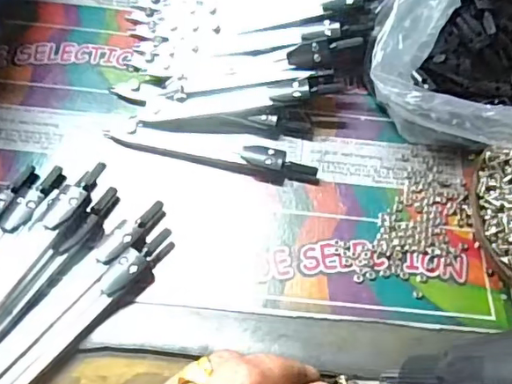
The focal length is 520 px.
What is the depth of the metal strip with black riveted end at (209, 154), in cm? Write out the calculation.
Edge pixels: (126, 147), (313, 166)
Actual span ≈ 10.0 cm
Span in the image = sqrt((313 - 126)^2 + (166 - 147)^2) = 188 px
Depth = focal length * actual span / span in the image = 520 * 10.0 / 188 = 27.7 cm
